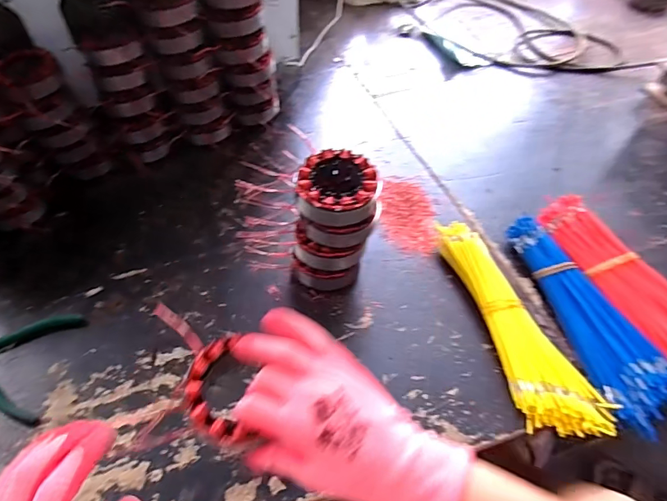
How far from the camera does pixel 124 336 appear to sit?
1.597ft

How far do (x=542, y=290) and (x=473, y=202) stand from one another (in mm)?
163

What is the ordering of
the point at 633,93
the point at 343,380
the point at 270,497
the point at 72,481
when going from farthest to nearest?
the point at 633,93 > the point at 270,497 > the point at 343,380 > the point at 72,481

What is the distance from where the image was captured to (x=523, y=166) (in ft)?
2.344

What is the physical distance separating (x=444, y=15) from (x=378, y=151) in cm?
49.2

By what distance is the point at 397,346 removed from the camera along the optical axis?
1.643 feet

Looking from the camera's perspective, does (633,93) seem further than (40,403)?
Yes

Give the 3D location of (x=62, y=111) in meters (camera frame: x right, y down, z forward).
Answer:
(-0.389, -0.200, 0.576)

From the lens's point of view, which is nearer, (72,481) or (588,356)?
(72,481)

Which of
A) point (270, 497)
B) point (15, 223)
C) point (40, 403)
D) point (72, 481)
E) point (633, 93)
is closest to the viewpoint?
point (72, 481)

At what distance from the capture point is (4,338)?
18.57 inches

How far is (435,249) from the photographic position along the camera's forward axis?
1.940ft

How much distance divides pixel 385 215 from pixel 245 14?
0.348 meters

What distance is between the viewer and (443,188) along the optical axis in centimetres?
66.5

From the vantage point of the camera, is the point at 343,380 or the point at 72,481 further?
the point at 343,380

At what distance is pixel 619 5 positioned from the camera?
1061 mm

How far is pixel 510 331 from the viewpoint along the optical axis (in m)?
0.494

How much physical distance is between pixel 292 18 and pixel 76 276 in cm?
54.4

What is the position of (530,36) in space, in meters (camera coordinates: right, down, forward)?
(0.391, -0.431, 0.959)

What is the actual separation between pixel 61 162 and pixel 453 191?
59.5 centimetres

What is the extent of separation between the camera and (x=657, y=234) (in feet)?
2.070

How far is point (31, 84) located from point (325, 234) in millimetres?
419

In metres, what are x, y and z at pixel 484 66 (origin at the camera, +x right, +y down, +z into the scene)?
(0.281, -0.350, 0.888)
